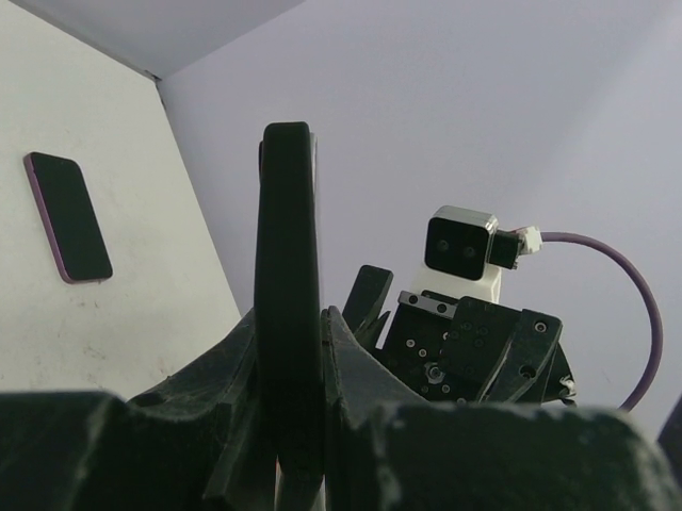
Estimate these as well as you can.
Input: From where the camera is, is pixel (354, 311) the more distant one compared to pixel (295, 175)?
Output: yes
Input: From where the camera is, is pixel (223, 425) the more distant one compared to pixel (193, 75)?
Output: no
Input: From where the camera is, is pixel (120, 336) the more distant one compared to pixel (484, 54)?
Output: no
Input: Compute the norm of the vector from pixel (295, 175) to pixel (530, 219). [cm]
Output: around 76.3 cm
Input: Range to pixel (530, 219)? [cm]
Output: around 78.6 cm
